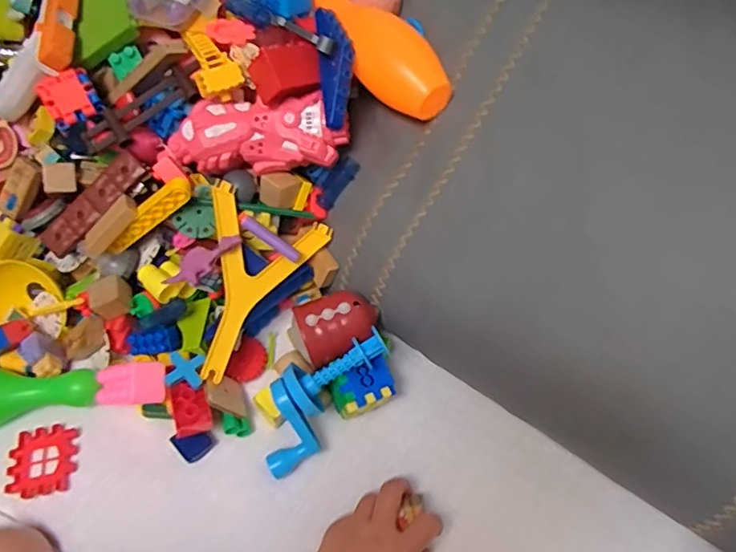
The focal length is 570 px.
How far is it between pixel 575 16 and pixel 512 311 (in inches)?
10.06

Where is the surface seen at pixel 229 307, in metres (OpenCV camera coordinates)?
(-0.129, 0.030, 0.531)

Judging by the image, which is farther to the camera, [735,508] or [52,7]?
[52,7]

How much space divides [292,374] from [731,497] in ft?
1.168

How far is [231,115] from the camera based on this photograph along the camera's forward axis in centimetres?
54.5

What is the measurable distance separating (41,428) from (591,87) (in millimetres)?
579

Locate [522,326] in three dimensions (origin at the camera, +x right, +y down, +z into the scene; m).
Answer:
(0.129, 0.043, 0.492)

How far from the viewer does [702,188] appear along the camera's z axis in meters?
0.445

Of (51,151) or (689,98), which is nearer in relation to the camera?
(689,98)

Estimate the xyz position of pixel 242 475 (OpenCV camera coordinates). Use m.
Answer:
(-0.115, 0.184, 0.523)

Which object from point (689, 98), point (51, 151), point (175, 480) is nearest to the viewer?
point (689, 98)

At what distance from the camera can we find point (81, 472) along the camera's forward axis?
1.693ft

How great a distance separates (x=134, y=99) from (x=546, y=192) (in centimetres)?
40.0

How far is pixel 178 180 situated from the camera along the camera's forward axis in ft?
1.710

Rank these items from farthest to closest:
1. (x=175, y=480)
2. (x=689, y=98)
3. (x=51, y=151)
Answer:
(x=51, y=151), (x=175, y=480), (x=689, y=98)

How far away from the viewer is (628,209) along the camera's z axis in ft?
1.510

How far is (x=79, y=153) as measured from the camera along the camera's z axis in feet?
1.940

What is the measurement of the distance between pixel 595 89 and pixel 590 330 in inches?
7.68

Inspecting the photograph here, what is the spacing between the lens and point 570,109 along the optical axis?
1.582 feet

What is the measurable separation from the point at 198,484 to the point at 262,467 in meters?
0.060

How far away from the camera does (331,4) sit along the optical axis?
1.808 feet

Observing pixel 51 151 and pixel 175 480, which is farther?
pixel 51 151

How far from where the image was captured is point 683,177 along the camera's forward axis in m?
0.449
